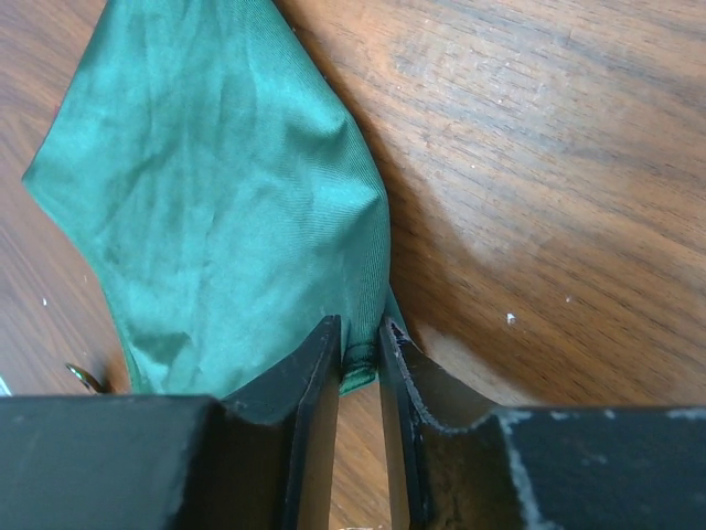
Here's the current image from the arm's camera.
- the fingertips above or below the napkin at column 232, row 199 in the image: below
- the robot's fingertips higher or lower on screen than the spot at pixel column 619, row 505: higher
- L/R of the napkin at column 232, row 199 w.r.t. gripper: left
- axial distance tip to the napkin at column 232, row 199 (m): 0.083
